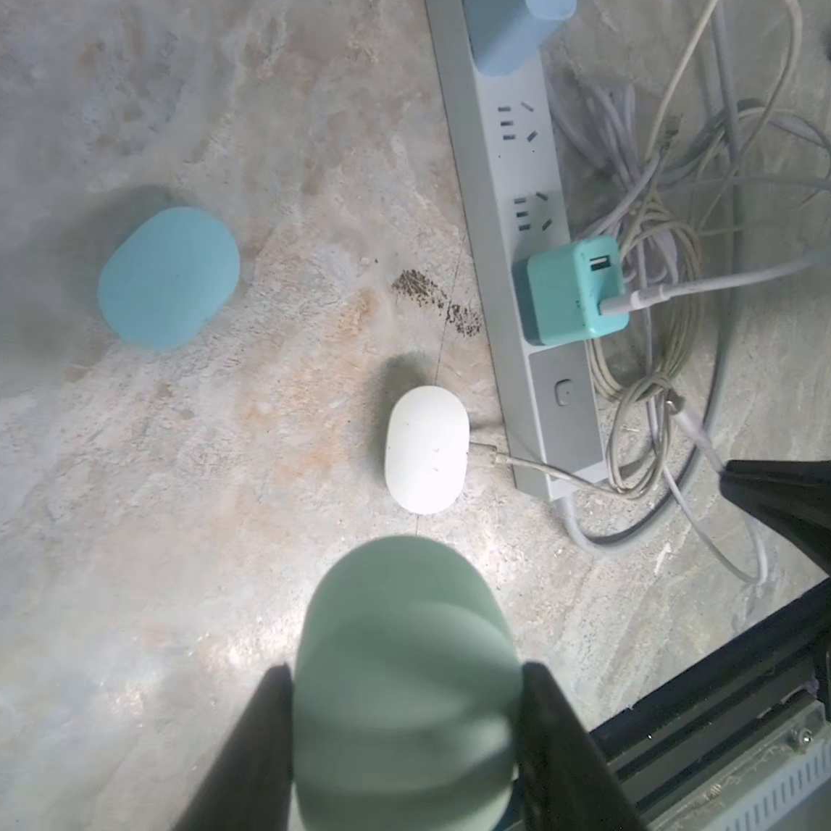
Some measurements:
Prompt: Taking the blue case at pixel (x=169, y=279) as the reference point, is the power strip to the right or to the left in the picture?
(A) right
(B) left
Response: A

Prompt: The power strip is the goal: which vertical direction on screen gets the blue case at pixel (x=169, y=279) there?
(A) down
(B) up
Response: B

